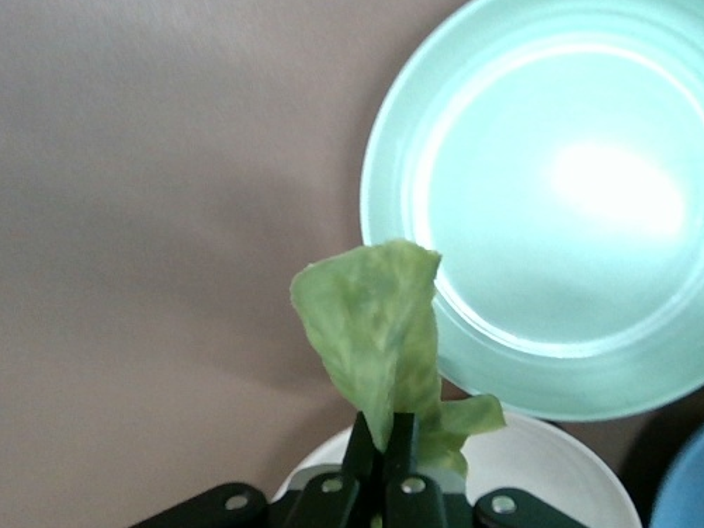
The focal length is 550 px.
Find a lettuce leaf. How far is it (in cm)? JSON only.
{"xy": [374, 334], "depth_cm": 14.0}
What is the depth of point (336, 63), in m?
0.245
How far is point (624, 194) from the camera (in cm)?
25.1
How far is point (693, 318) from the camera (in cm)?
25.9
